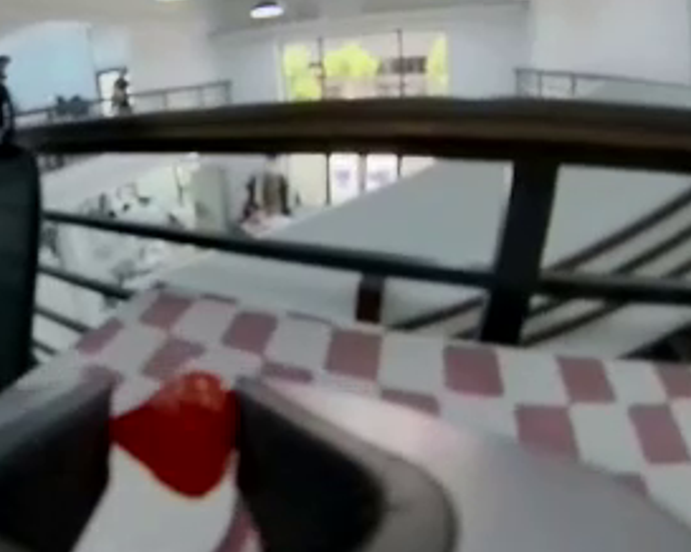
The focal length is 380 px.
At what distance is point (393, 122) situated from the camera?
0.489 metres

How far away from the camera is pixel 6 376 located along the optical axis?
45.7cm

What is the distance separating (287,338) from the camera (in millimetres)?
517

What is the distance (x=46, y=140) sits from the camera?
1.930 ft

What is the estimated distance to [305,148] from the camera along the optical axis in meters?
0.540

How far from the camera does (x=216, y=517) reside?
31.6 cm

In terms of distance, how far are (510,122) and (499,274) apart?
0.204 metres

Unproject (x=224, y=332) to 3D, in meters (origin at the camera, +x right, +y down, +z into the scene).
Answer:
(-0.158, 0.081, 0.510)

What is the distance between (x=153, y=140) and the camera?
0.566 m

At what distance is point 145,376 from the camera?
0.421 meters

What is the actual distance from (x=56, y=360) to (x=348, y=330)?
1.287 feet

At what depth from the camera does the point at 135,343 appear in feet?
1.529

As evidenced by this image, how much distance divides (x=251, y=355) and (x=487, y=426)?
27.4cm

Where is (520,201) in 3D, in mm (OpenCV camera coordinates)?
(232, -89, 529)

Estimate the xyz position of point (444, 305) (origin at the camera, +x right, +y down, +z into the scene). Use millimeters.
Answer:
(509, 152, 2150)
